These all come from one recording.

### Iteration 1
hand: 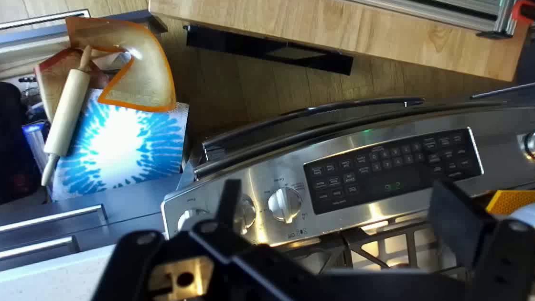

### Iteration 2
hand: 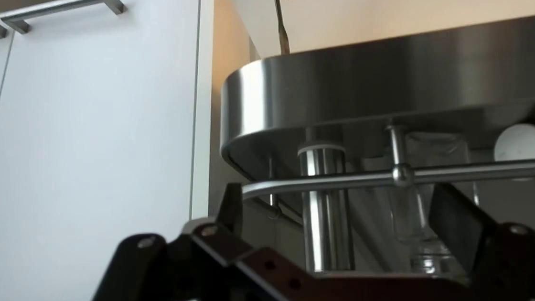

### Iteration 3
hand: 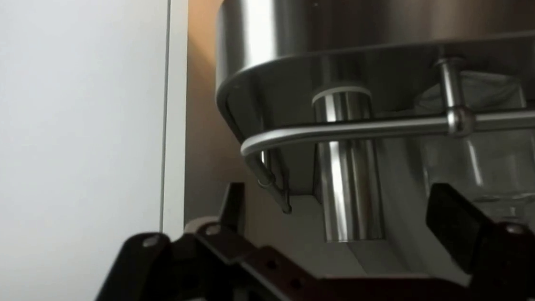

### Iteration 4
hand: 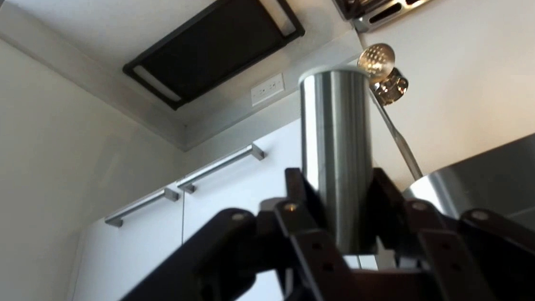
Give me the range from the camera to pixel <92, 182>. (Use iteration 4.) 0.901 m
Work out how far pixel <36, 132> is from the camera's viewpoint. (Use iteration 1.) 1.063 m
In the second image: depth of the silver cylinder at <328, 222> 0.220 m
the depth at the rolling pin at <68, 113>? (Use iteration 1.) 1.064 m
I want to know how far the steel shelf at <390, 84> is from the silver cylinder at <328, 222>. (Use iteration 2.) 0.091 m
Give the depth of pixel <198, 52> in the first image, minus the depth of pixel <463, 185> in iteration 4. 1.038 m
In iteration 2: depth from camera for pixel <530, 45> 0.184 m
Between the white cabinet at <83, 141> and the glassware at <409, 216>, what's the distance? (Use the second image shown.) 0.381 m
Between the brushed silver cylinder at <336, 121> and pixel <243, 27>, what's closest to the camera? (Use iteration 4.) The brushed silver cylinder at <336, 121>
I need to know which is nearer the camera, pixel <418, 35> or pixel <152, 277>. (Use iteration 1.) Pixel <152, 277>
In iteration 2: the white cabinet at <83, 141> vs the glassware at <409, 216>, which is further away The white cabinet
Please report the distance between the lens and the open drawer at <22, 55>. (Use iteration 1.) 1.036 m
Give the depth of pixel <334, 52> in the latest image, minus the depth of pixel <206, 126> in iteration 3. 0.679 m
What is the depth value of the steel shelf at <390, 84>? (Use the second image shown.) 0.196 m
